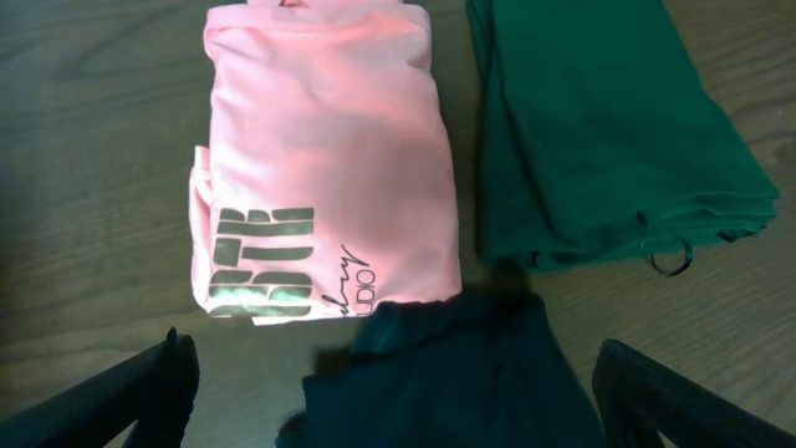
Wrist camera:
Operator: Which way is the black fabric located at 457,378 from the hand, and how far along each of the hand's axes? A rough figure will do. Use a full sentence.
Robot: To touch the black fabric located at 457,378, the robot must shift its gripper 0.04 metres to the right, 0.11 metres down and 0.11 metres forward.
